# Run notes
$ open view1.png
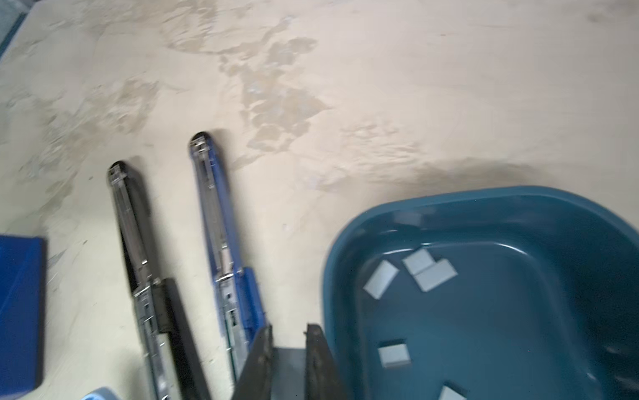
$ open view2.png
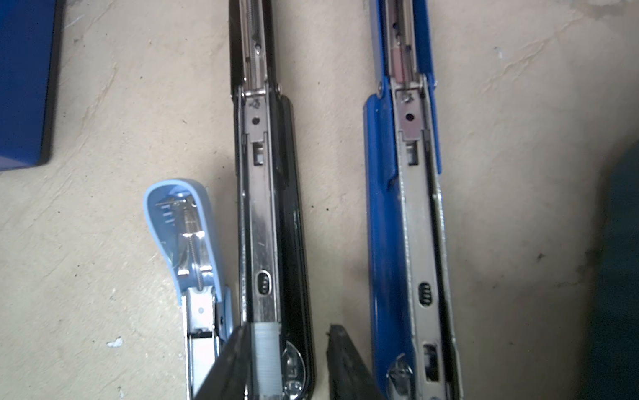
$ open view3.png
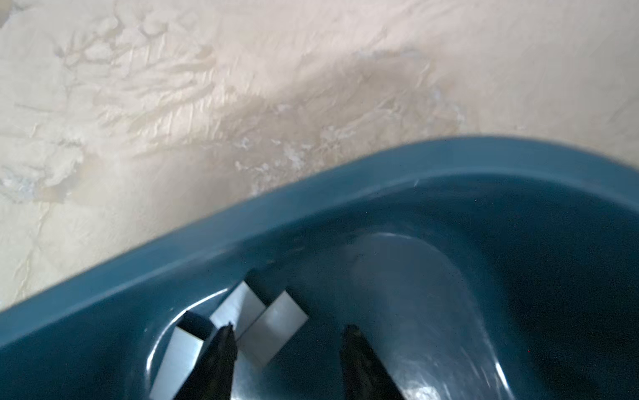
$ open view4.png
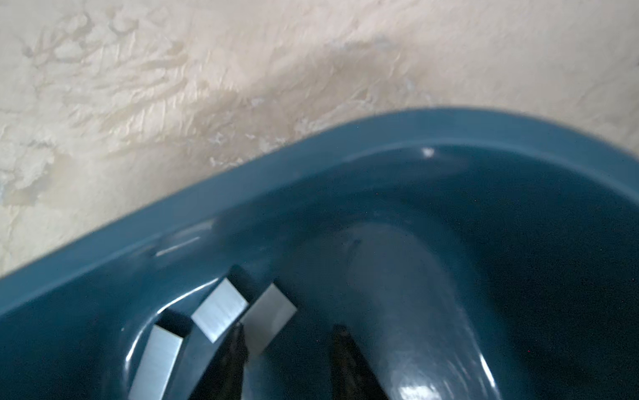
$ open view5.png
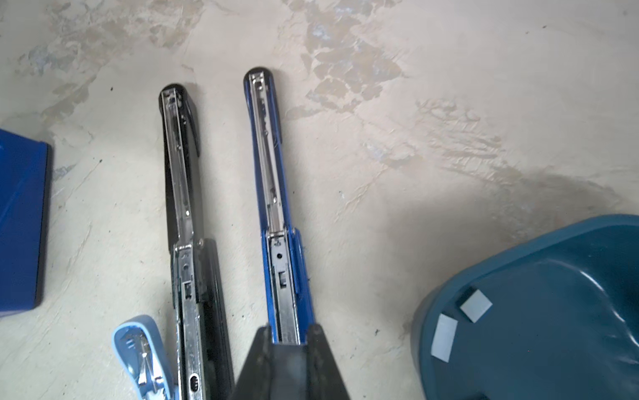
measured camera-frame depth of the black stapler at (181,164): 225 millimetres
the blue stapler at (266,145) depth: 226 millimetres
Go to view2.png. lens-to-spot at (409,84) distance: 134 millimetres
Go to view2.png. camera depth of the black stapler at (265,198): 128 millimetres
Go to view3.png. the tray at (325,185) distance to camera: 45 millimetres
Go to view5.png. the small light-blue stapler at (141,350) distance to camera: 195 millimetres
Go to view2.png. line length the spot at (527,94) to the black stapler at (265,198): 145 millimetres
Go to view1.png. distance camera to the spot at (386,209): 182 millimetres
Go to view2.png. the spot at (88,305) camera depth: 153 millimetres
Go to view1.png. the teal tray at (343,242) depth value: 180 millimetres
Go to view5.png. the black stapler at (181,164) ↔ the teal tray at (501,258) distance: 228 millimetres
